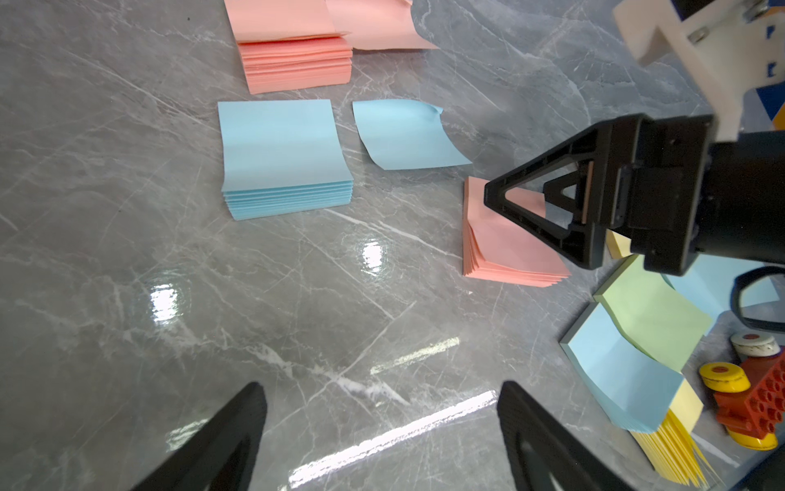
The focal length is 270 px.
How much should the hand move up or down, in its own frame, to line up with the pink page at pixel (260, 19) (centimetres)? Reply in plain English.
In the gripper's frame, the pink page at pixel (260, 19) sits relative to its pointing line, up or down, at 13.4 cm up.
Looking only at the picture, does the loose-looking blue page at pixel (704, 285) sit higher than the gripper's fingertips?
Yes.
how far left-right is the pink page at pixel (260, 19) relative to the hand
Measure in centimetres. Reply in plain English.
Seen from the wrist camera, the pink page at pixel (260, 19) is offset from the fingertips by 9.2 cm left.
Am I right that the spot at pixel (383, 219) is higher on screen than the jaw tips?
Yes.
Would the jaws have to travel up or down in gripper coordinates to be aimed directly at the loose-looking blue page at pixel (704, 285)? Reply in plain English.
In the gripper's own frame, pointing straight at the loose-looking blue page at pixel (704, 285) requires the gripper to move down.
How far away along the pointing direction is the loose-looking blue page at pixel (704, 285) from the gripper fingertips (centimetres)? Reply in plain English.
The fingertips would draw even with the loose-looking blue page at pixel (704, 285) after a forward move of 15.7 cm.
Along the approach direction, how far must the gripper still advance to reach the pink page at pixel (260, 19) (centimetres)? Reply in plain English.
Depth-wise, along the approach, the pink page at pixel (260, 19) lies in front of the fingers by 19.2 cm.
